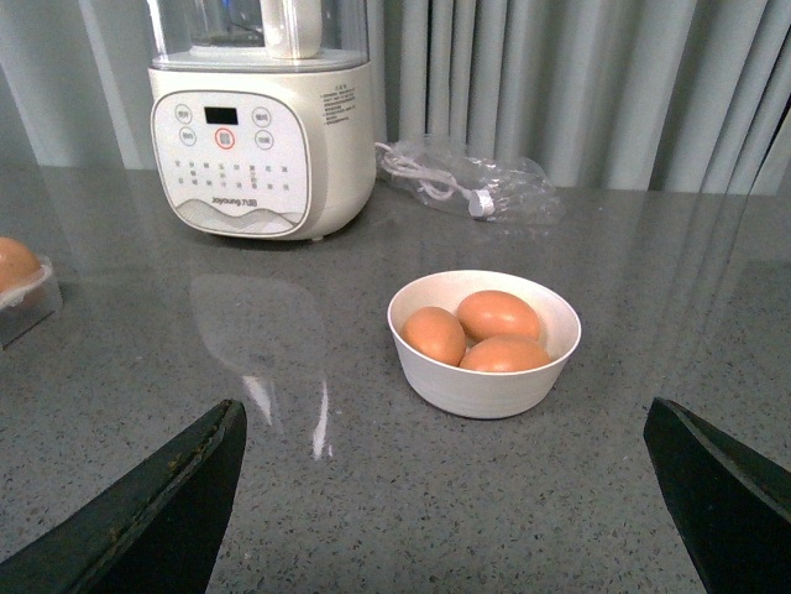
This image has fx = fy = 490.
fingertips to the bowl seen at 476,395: 7.1 in
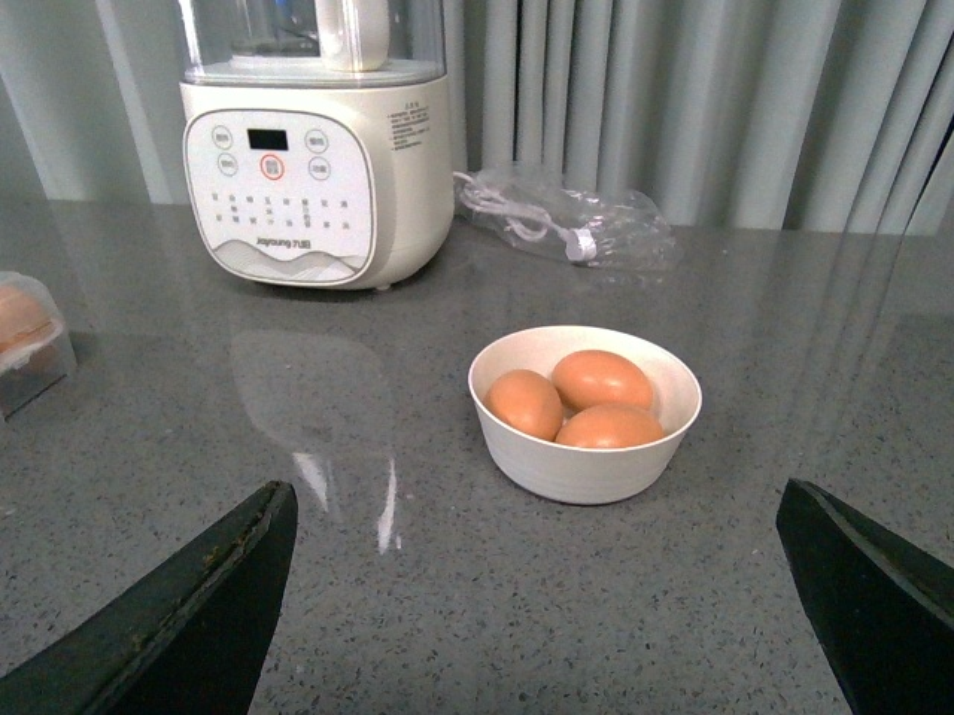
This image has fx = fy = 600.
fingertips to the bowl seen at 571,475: 7.1 in
